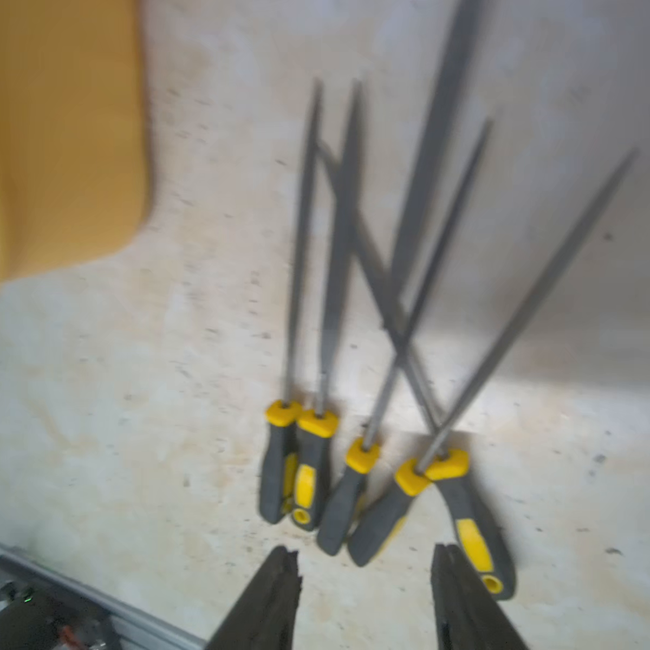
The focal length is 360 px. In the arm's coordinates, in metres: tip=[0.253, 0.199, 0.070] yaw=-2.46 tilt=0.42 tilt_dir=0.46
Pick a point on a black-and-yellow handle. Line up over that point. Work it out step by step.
Black-and-yellow handle: pixel (477, 531)
Where the gripper would land: (429, 423)
Offset right in the picture ≈ 0.024 m
Offset up in the picture ≈ -0.032 m
Picture right, in the arm's axes = (cos(yaw), sin(yaw)) = (cos(-2.46), sin(-2.46)) = (-0.777, -0.630)
Picture up, in the arm's axes = (-sin(yaw), cos(yaw)) = (0.630, -0.777)
Move = offset right × picture right + offset up × picture up = 0.024 × (-0.777, -0.630) + (-0.032) × (0.630, -0.777) = (-0.039, 0.010) m
New position = tip + move = (0.253, 0.199) + (-0.039, 0.010) = (0.214, 0.209) m
Distance to move = √((-0.039)² + 0.010²) = 0.040 m
Lined up already (within 0.02 m)? 0.040 ≥ 0.02, so no
